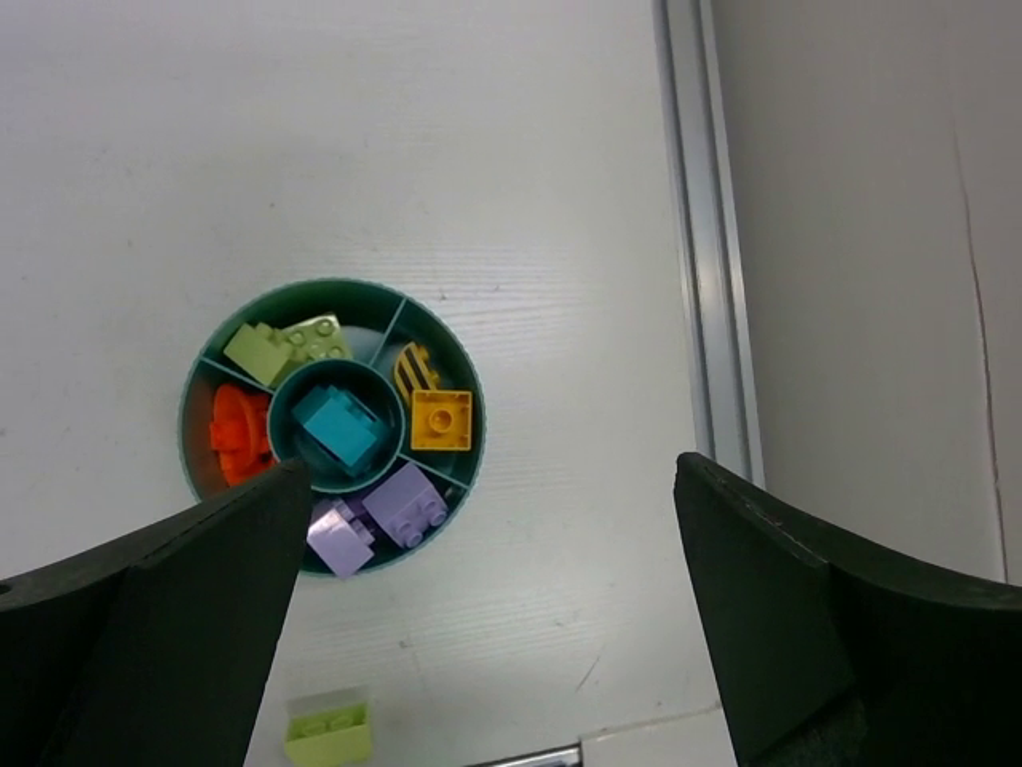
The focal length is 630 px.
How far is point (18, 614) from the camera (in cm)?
6.2
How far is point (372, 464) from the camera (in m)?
0.314
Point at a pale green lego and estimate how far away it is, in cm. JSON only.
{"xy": [328, 739], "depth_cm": 36.3}
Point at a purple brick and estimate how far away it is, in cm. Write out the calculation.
Location: (406, 504)
Opposite edges: (382, 528), (433, 487)
Size in pixels = √((433 − 382)² + (528 − 487)²) = 65 px
Actual size ≈ 3.1 cm
Distance from the camera = focal length × actual size ÷ size in pixels = 630 × 3.1 ÷ 65 = 30.0 cm
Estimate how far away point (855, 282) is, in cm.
42.0
